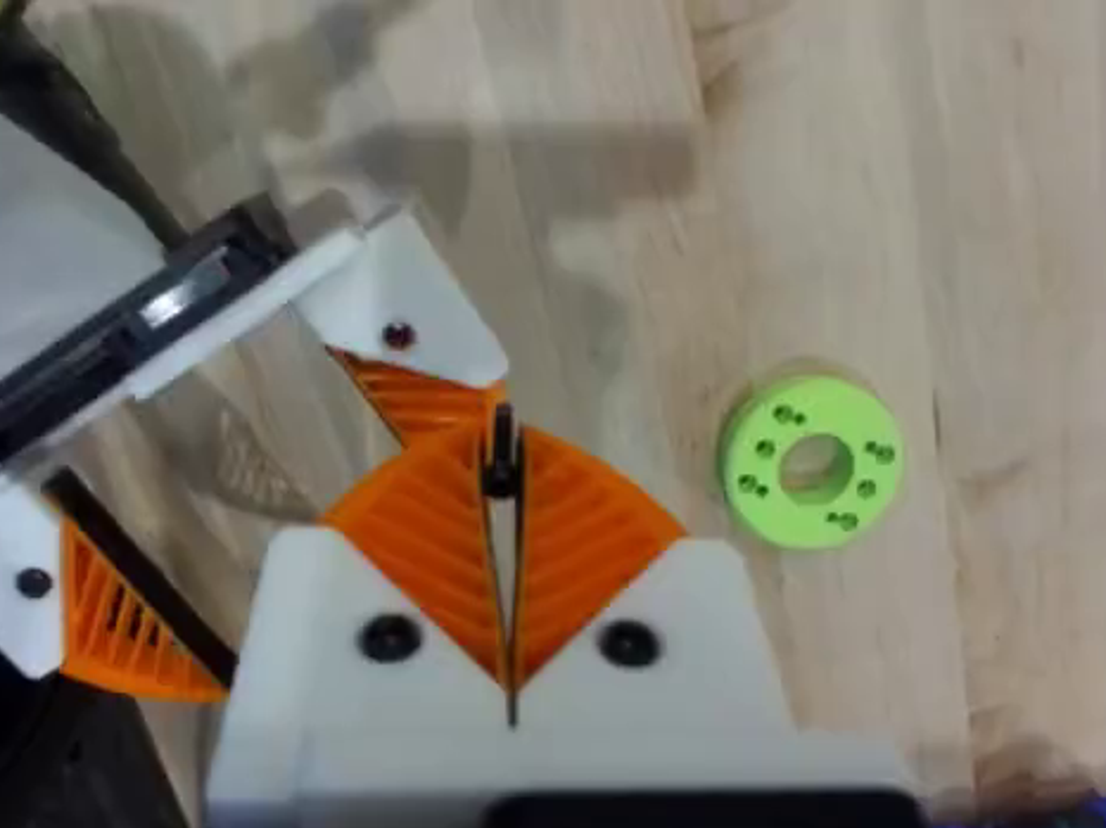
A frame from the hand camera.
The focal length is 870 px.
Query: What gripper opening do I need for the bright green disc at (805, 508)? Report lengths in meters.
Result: 0.092 meters
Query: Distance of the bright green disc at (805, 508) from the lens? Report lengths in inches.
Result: 17.1 inches
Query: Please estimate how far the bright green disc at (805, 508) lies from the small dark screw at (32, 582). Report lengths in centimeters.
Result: 34.3 centimeters
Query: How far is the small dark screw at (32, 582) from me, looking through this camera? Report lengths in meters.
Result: 0.253 meters
